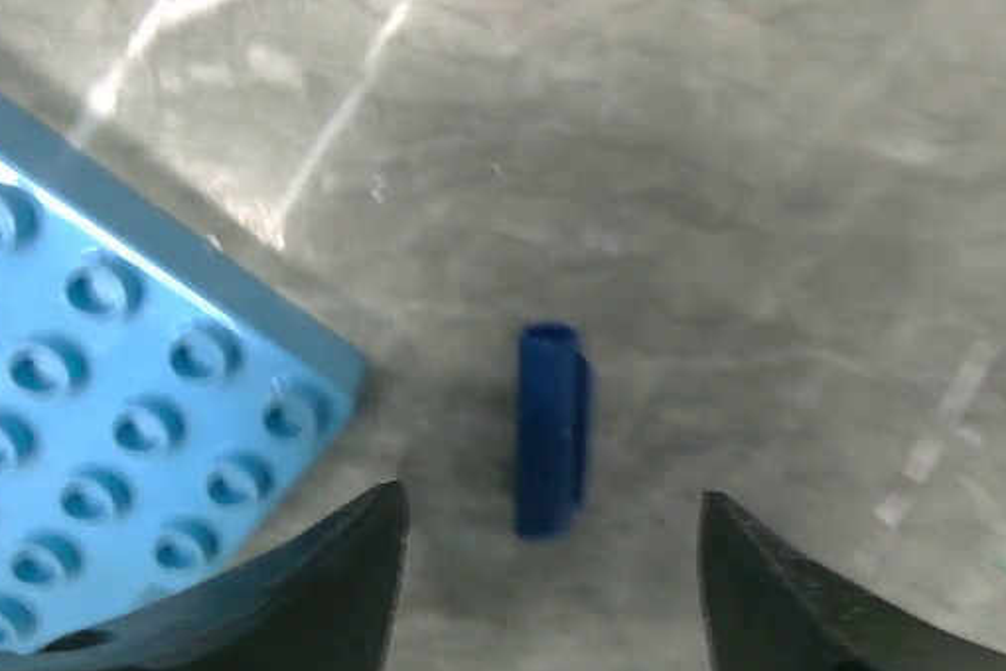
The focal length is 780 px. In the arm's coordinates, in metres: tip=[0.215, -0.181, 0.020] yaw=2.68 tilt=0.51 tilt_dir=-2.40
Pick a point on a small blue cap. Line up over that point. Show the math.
Small blue cap: at (551, 431)
Where the gripper would land: (551, 501)
Offset right in the picture ≈ 0.000 m
Offset up in the picture ≈ 0.015 m
Picture right, in the arm's axes = (cos(yaw), sin(yaw)) = (cos(2.68), sin(2.68)) = (-0.895, 0.445)
Picture up, in the arm's axes = (-sin(yaw), cos(yaw)) = (-0.445, -0.895)
Move = offset right · picture right + offset up · picture up = 0.000 · (-0.895, 0.445) + 0.015 · (-0.445, -0.895) = (-0.007, -0.013) m
Target = tip + move = (0.215, -0.181) + (-0.007, -0.013) = (0.208, -0.194) m
Length of the move = √((-0.007)² + (-0.013)²) = 0.015 m
Lined up already (within 0.02 m)? 0.015 < 0.02, so yes
